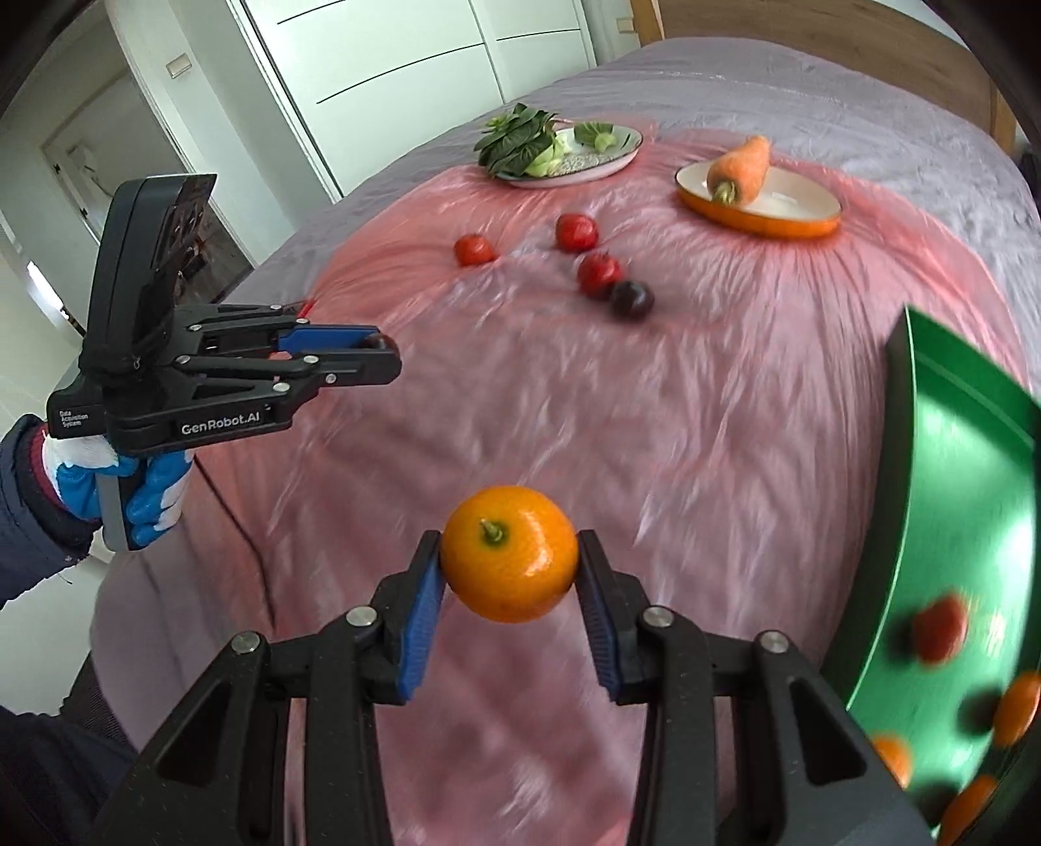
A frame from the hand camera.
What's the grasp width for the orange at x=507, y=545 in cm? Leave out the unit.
4

